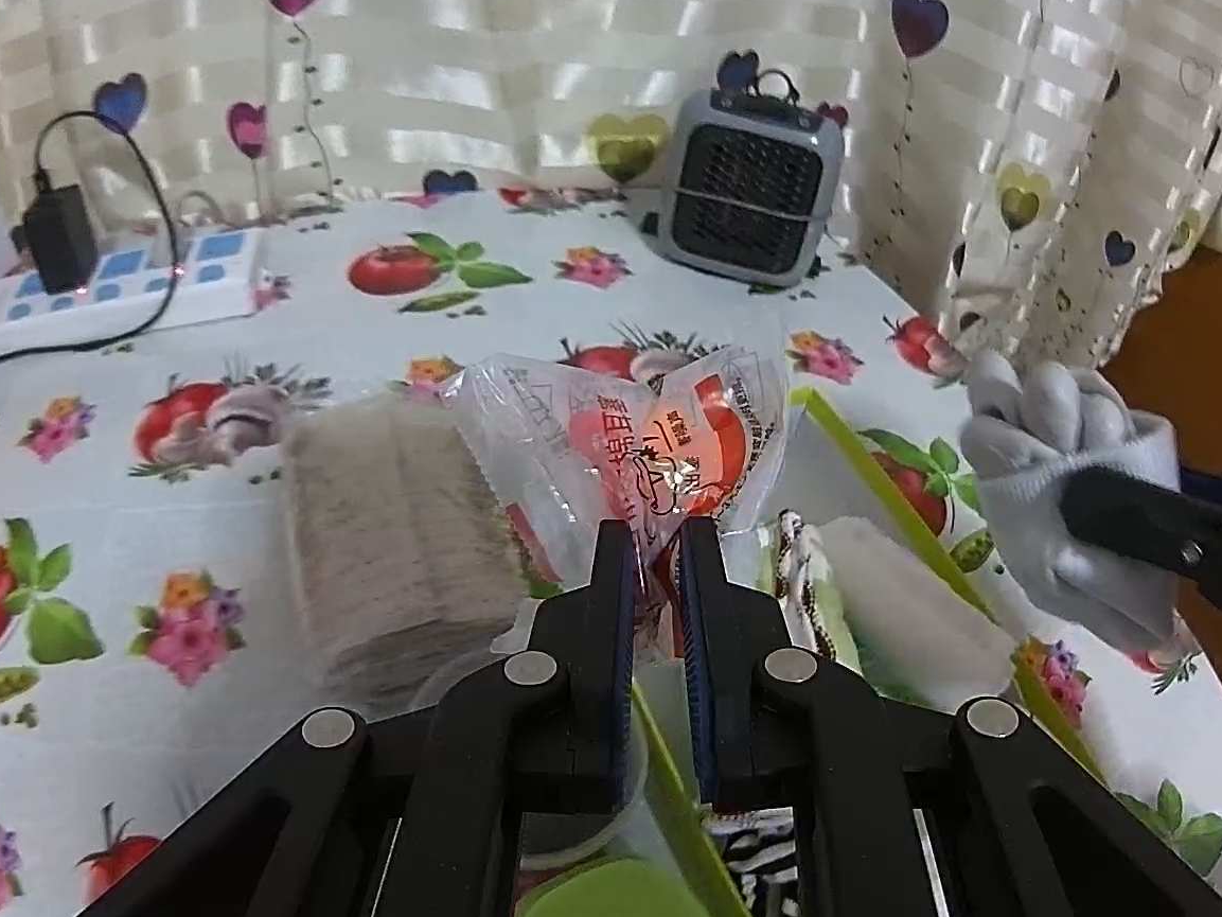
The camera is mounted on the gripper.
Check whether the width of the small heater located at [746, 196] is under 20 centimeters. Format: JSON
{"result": true}

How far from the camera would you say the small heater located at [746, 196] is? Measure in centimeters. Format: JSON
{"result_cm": 43.7}

